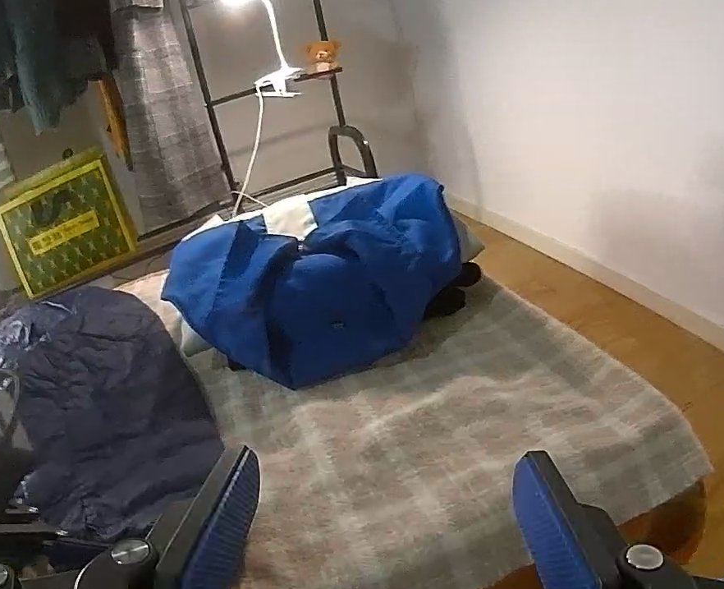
### bed visible? Return JSON.
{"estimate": true}

### Measure how much further back the jacket at (90, 392) is relative to the spot at (450, 421). Give it in centimetres. Return JSON.
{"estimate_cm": 9.8}

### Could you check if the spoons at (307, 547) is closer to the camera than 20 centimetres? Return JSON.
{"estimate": null}

